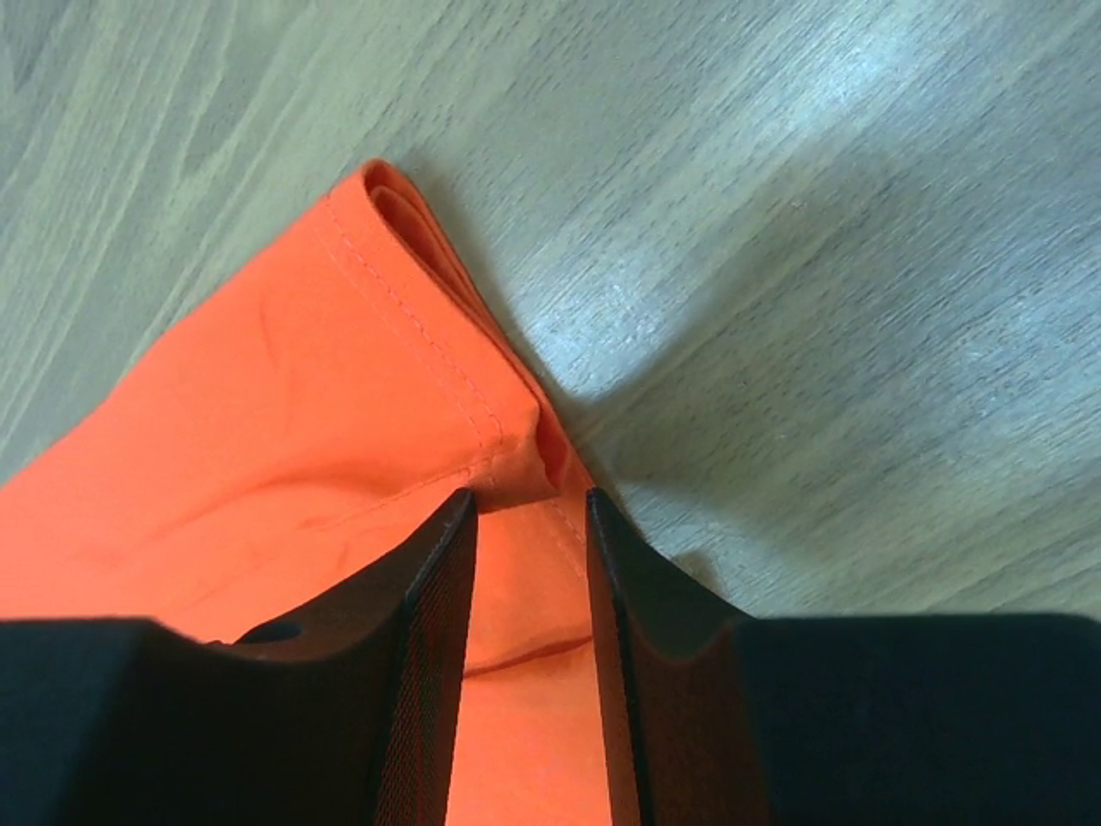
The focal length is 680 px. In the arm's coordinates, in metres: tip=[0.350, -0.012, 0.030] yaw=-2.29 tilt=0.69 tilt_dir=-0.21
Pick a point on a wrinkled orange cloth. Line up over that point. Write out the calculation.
Wrinkled orange cloth: at (346, 386)
Going straight down, the gripper lands at: (552, 482)
Error right in the picture: about -0.058 m
Error up in the picture: about 0.019 m
Picture right, in the arm's axes = (cos(yaw), sin(yaw)) = (cos(-2.29), sin(-2.29)) = (-0.659, -0.752)
Picture up, in the arm's axes = (-sin(yaw), cos(yaw)) = (0.752, -0.659)
Move = error right * picture right + error up * picture up = -0.058 * (-0.659, -0.752) + 0.019 * (0.752, -0.659) = (0.053, 0.031) m
Goal = tip + move = (0.350, -0.012) + (0.053, 0.031) = (0.403, 0.019) m
Distance to move = sqrt(0.053^2 + 0.031^2) = 0.061 m
Lined up already (within 0.02 m)? 0.061 >= 0.02, so no
